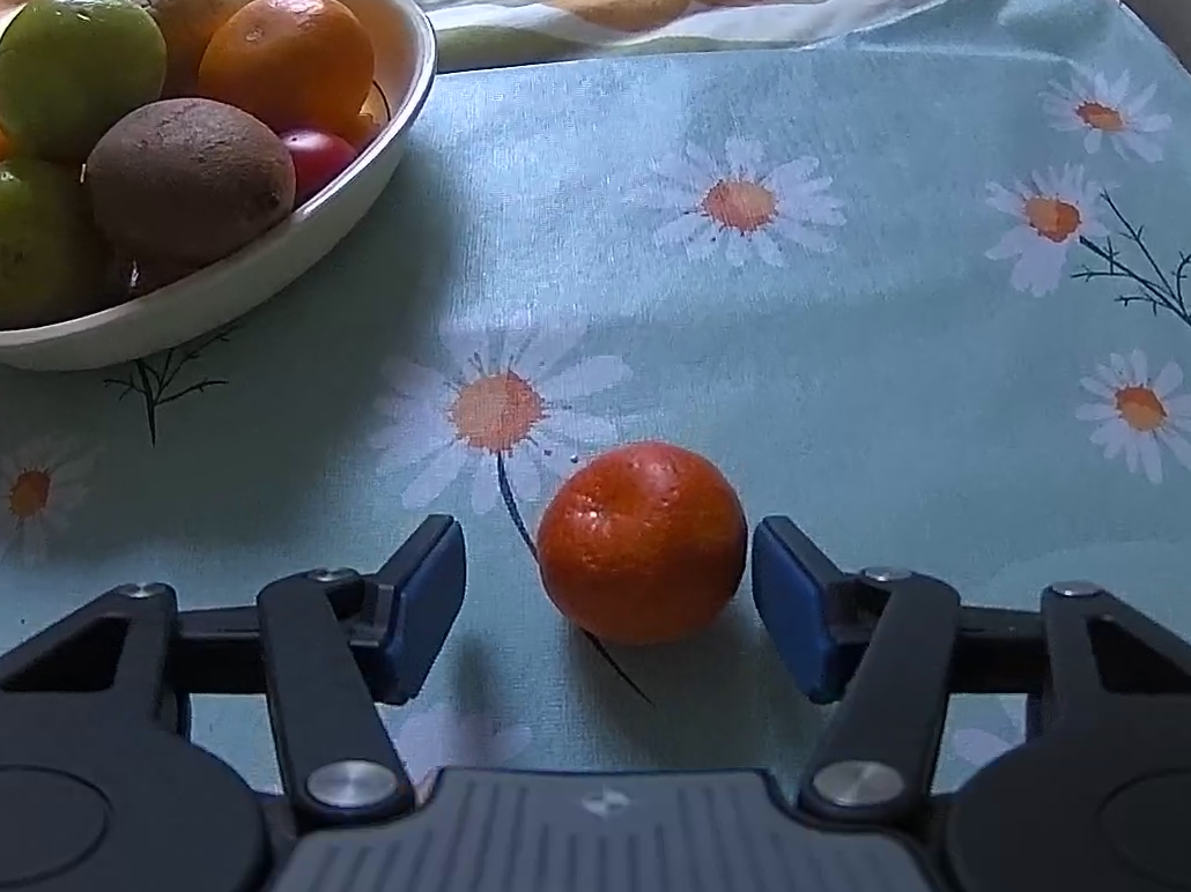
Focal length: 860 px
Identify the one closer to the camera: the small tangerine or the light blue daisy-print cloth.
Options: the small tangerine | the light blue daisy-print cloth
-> the small tangerine
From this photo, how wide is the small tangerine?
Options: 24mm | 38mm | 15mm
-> 38mm
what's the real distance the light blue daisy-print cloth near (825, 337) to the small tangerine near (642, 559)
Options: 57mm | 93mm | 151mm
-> 93mm
